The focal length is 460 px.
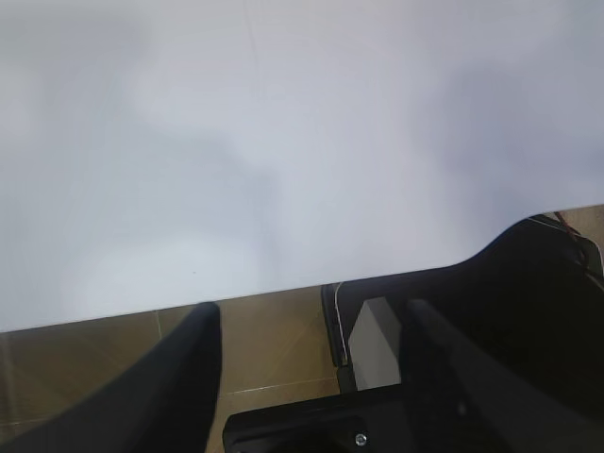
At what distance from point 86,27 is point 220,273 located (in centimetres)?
17.7

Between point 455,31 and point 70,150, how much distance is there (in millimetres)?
256

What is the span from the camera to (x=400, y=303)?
2.769 feet

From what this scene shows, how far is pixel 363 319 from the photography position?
964mm

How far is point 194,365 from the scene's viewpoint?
3.76 inches

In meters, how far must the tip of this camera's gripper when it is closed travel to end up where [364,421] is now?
0.184

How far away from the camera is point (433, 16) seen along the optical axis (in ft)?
0.963

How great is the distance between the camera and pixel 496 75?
0.296 meters

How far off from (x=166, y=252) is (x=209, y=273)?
0.102ft

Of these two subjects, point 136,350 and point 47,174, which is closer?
point 47,174

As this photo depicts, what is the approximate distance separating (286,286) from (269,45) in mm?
154

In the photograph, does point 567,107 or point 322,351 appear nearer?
point 567,107

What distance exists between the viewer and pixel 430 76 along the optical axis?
296 millimetres

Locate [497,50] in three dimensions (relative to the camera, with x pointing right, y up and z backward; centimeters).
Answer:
(12.2, 10.1, -29.5)

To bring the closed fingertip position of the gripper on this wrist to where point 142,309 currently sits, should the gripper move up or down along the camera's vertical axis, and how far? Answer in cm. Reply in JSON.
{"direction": "down", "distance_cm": 3.2}

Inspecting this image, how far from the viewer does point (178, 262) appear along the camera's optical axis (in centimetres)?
30.3

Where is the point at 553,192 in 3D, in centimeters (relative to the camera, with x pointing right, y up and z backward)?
(16.0, 1.2, -30.0)

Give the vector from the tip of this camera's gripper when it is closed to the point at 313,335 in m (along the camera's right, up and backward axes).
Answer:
(0.026, -0.301, -1.123)

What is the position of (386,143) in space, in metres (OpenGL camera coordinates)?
(0.054, 0.043, -0.299)

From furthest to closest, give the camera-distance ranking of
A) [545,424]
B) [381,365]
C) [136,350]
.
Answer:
1. [136,350]
2. [381,365]
3. [545,424]

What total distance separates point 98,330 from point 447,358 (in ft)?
4.300

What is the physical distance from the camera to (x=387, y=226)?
11.87 inches

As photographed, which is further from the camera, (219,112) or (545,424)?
(219,112)

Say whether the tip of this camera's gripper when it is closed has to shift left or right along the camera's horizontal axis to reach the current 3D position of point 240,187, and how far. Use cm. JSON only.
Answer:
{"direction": "left", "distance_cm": 4.3}

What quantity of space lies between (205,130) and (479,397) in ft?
0.835

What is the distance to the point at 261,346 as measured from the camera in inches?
49.03

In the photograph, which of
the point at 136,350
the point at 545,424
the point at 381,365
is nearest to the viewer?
the point at 545,424
